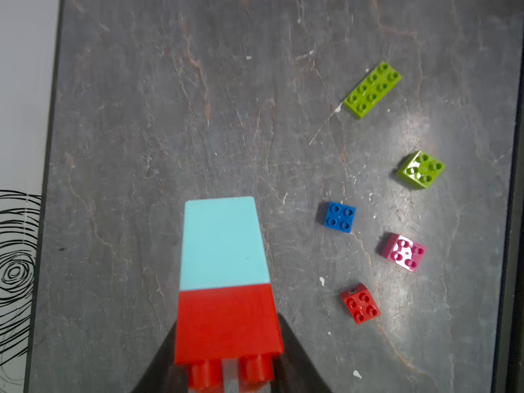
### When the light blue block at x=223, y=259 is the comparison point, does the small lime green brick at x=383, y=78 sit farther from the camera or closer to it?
Farther

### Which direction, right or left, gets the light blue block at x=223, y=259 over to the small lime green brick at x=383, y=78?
Right

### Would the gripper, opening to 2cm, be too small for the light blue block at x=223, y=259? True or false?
True

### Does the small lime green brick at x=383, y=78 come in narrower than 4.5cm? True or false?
True

